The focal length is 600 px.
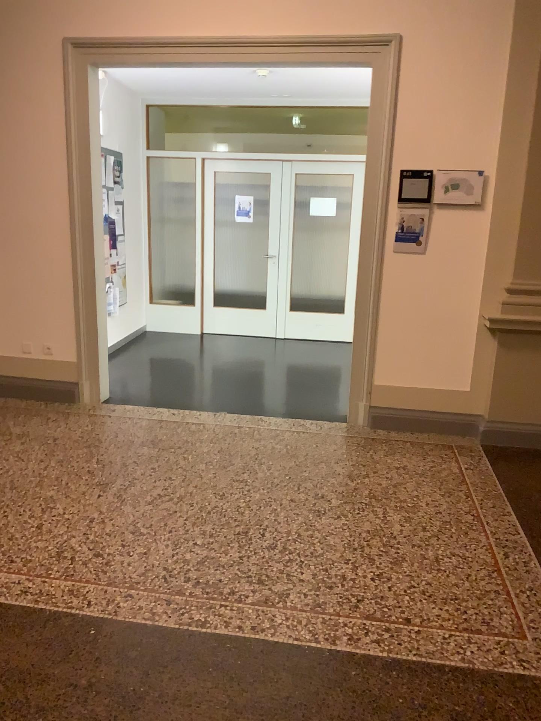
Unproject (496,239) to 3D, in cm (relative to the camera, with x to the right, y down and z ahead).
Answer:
(150, -75, 398)

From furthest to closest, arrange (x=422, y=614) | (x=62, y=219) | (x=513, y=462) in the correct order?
(x=62, y=219), (x=513, y=462), (x=422, y=614)

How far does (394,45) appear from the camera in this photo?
12.5 ft

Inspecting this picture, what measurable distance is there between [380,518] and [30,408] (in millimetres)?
2778

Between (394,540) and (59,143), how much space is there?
11.4 feet

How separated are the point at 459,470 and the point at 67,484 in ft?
7.50

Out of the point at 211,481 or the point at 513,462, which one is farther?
the point at 513,462

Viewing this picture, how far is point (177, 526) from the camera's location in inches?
115

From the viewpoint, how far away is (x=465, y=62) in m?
3.78

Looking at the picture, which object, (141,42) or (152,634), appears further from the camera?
(141,42)

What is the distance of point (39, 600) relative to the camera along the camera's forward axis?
7.66 ft

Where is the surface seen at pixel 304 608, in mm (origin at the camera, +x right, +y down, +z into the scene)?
(136, 994, 2332)

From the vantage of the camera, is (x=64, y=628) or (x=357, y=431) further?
(x=357, y=431)

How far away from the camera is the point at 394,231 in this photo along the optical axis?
4059 millimetres

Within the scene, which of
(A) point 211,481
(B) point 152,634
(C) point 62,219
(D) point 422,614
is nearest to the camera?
(B) point 152,634

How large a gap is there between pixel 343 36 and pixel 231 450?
2750 mm

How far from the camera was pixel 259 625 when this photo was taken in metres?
2.23

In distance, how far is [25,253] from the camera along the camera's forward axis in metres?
4.52

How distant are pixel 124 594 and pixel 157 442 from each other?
1617 mm

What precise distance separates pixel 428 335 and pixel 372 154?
128 cm

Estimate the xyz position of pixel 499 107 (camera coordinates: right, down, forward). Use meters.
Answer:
(1.46, -1.56, 3.81)

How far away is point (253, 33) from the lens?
3932mm

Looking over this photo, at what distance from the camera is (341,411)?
15.2 feet
